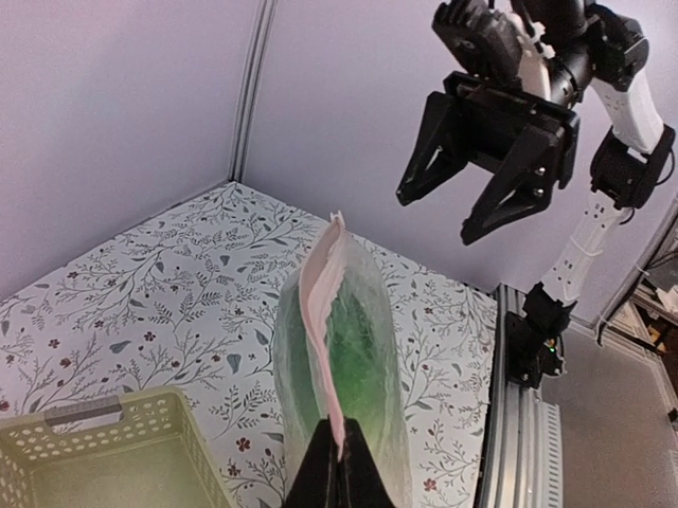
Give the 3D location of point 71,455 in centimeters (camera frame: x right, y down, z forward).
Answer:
(-27.9, 21.7, 26.6)

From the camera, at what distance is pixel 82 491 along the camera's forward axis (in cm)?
24.6

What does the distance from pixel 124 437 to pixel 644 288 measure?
1.577 metres

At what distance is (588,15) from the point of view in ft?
0.641

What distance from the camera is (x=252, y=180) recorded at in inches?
36.85

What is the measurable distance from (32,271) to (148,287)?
21.4 cm

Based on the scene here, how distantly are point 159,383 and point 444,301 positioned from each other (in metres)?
0.532

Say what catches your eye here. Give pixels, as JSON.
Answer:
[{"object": "strip", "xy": [323, 307]}]

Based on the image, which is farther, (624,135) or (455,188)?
(455,188)

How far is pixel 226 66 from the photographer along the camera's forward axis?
0.705 metres

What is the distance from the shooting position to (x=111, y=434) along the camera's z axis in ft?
0.947

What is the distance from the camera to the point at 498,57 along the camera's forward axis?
0.158 metres

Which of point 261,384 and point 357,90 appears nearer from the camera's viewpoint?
point 261,384

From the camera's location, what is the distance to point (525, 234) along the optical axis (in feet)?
2.396

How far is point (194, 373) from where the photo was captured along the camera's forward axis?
420 millimetres

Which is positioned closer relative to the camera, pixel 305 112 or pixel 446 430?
pixel 446 430

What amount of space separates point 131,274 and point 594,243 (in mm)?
728

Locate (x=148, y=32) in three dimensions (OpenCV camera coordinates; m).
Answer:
(-0.314, -0.364, 0.475)
